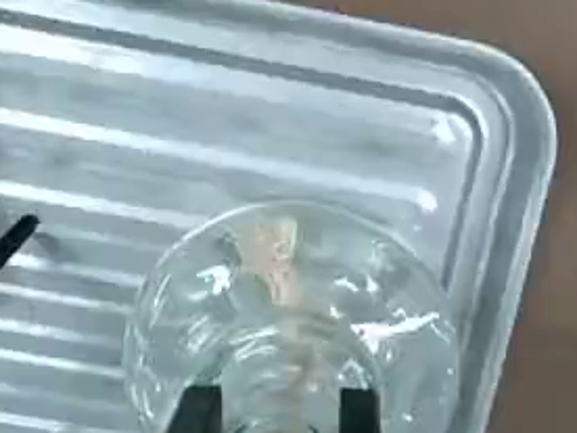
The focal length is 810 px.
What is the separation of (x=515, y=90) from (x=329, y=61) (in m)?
0.049

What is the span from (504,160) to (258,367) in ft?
0.296

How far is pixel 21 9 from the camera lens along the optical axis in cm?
21.1

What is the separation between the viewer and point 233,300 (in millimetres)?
199

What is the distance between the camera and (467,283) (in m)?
0.227

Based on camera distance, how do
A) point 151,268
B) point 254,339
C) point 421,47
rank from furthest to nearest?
point 151,268 > point 421,47 > point 254,339

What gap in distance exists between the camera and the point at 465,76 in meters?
0.211

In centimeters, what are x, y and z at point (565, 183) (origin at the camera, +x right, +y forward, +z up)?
(7.8, 22.4, 1.0)

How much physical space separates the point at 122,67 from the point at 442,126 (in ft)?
0.285

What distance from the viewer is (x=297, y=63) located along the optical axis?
0.213 metres

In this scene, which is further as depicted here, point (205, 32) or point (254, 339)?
point (205, 32)

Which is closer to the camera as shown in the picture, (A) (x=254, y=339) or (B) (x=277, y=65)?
(A) (x=254, y=339)

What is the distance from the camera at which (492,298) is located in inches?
8.84

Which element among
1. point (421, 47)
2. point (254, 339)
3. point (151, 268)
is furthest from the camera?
point (151, 268)

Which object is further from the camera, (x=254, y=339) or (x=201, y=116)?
(x=201, y=116)

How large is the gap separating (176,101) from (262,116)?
23mm

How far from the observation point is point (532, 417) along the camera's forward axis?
0.801 feet

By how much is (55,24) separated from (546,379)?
6.77 inches

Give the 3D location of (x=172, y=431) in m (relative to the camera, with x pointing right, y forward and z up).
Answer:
(-0.018, 0.133, -0.034)

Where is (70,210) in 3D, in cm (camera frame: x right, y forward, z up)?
(-6.0, 22.7, 0.2)

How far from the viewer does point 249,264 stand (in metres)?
0.203

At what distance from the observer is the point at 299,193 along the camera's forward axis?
224 millimetres

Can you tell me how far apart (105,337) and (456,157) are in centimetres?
11.2
